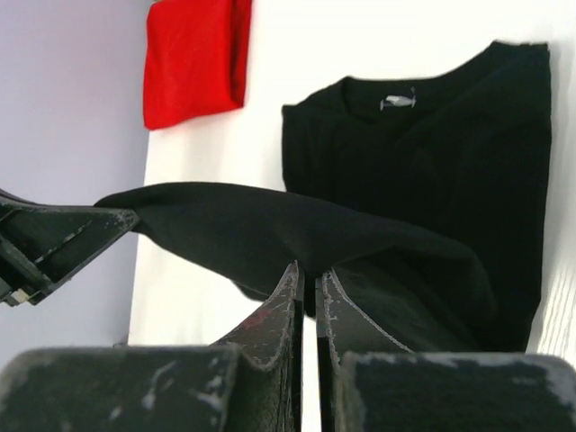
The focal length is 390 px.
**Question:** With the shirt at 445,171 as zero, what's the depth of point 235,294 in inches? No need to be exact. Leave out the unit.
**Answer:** 9

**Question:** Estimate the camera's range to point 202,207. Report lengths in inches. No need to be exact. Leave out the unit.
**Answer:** 10

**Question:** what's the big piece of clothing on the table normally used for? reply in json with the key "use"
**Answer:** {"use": "worn on the upper body"}

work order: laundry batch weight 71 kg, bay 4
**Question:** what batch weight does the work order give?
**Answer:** 71 kg

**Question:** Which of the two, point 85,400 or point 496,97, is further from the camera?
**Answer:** point 496,97

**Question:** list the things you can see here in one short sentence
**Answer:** there's a black shirt, a red folded cloth, a white table and two dark grippers.

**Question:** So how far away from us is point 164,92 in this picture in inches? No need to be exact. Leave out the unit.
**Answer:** 26

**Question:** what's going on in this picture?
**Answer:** robot grippers are handling a black shirt on a white surface, with a red folded cloth near the top left.

